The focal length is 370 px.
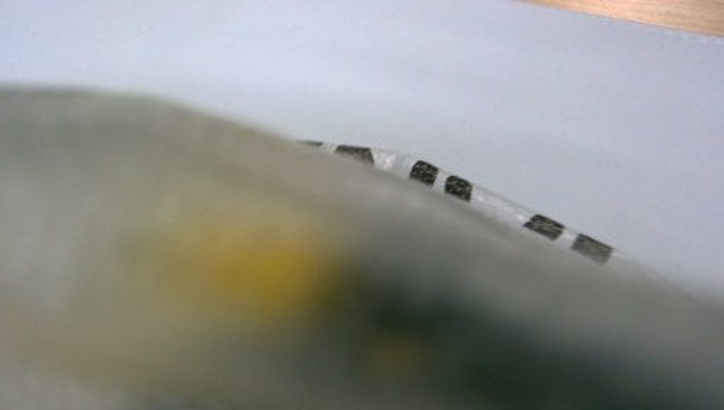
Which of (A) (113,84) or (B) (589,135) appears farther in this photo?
(A) (113,84)

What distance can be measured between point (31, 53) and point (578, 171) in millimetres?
258

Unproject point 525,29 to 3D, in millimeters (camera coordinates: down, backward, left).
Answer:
(-65, -138, -61)

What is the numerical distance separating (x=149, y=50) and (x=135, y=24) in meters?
0.023

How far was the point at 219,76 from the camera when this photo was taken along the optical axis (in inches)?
6.17

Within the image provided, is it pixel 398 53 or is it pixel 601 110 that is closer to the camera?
pixel 601 110

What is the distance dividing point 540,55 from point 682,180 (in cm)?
6.0

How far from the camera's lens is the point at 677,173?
0.107 m

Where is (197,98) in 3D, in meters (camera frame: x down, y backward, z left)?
(-0.044, -0.154, 0.068)

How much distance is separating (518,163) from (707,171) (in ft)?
0.167

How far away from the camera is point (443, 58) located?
139 mm

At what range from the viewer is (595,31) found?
0.132 metres

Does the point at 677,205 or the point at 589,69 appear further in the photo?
the point at 589,69

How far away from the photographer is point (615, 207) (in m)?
0.108

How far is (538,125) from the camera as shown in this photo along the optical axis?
121mm

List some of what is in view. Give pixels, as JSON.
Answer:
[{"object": "black-marked strip", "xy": [444, 181]}, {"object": "blurred film", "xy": [256, 282]}]

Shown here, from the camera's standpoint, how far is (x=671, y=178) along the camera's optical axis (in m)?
0.107

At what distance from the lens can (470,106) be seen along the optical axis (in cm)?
12.9
